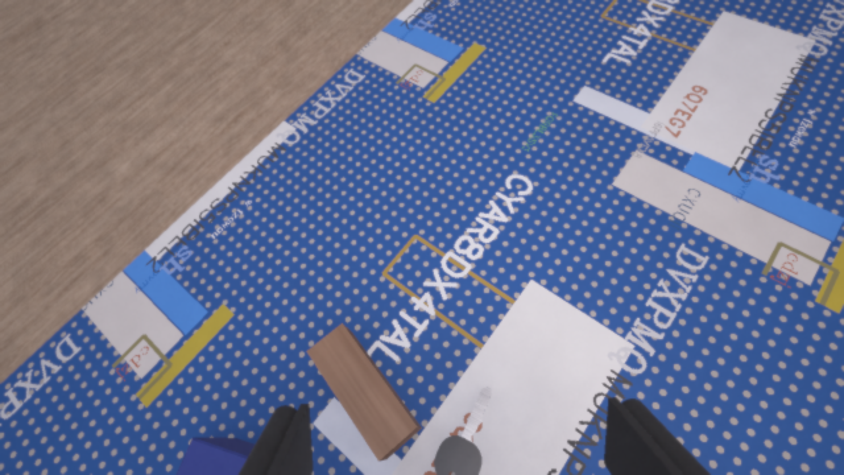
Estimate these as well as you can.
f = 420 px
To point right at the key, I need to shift 1.6 centimeters to the right and 9.7 centimeters down.
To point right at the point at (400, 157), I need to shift 2.3 centimeters to the left and 7.1 centimeters up.
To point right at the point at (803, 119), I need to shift 28.2 centimeters to the right and 9.9 centimeters up.
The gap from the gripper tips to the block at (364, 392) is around 15.4 centimeters.
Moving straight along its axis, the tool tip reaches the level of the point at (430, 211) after 22.4 centimeters.
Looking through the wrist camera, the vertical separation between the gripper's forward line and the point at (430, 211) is 3.0 centimeters up.
